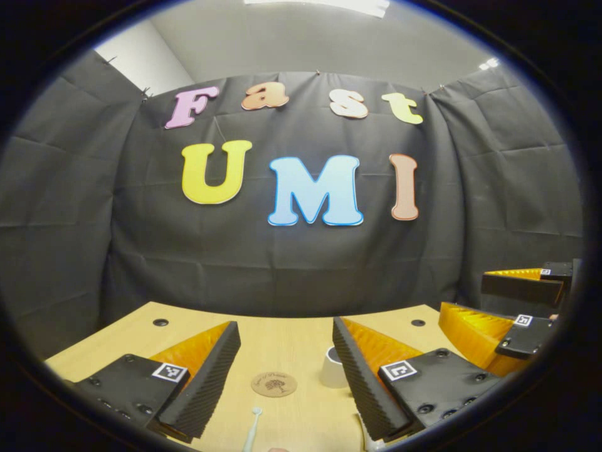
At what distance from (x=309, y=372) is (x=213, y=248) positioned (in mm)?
660

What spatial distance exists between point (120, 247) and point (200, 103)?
3.311ft

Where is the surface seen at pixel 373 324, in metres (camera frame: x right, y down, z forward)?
(0.249, 0.367, 0.565)

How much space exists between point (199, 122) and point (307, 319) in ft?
3.841

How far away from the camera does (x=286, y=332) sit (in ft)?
1.880

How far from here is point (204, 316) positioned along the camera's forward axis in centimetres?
61.4

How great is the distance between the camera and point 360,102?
2.935 ft

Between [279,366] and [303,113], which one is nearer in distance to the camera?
[279,366]

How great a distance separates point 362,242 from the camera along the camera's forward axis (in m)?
0.847

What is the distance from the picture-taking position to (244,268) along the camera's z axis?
805mm

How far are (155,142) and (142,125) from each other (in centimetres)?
25.1

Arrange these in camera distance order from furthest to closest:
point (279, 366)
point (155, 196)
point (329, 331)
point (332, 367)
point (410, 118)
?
point (410, 118), point (155, 196), point (329, 331), point (279, 366), point (332, 367)

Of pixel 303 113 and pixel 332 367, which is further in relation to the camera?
pixel 303 113

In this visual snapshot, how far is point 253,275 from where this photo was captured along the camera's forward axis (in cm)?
80.6

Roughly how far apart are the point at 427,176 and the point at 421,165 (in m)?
0.071

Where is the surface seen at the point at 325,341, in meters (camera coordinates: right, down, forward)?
(0.084, 0.400, 0.522)

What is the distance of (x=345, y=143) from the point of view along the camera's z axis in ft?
2.855

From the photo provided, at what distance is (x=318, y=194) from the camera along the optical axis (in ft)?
2.772

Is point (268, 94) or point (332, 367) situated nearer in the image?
point (332, 367)

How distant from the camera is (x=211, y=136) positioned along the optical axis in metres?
0.825

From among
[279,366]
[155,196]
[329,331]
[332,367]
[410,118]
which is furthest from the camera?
[410,118]

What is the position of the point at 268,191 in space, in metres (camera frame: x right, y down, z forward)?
(-0.138, -0.168, 0.832)

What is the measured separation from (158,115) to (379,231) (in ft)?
4.721
